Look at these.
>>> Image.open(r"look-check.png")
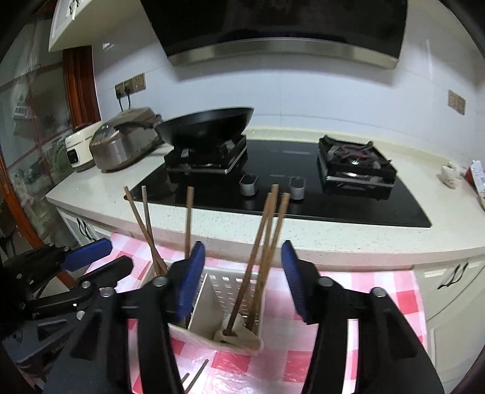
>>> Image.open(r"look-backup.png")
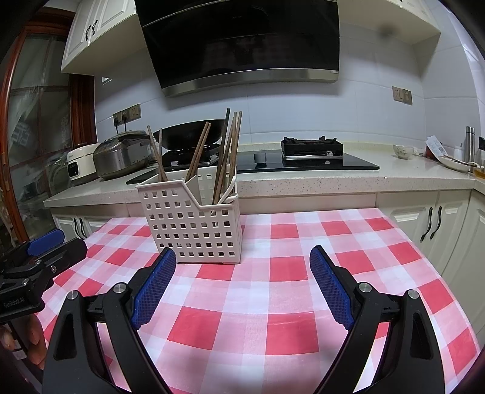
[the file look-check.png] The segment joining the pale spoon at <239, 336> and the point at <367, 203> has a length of 0.37m.
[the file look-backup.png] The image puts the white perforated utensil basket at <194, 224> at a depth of 0.27m.
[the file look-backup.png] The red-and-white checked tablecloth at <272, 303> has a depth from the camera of 0.21m.
